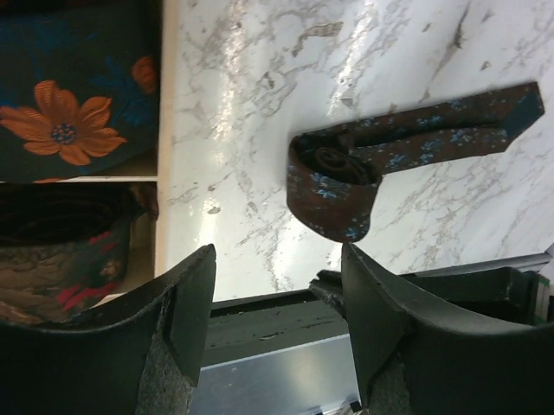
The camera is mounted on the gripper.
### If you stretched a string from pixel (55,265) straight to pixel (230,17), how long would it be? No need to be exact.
177 millimetres

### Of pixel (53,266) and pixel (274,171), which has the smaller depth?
Pixel (53,266)

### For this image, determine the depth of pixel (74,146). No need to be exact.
153 millimetres

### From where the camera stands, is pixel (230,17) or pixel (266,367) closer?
Pixel (230,17)

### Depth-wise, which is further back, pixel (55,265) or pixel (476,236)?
Pixel (476,236)

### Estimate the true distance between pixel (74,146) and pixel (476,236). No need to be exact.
540 millimetres

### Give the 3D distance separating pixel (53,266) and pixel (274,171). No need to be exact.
176 millimetres

